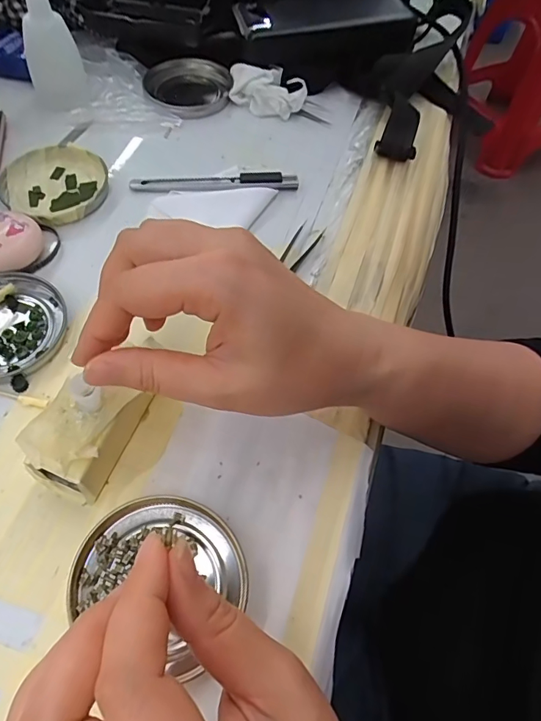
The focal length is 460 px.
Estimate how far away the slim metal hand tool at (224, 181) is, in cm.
35.0
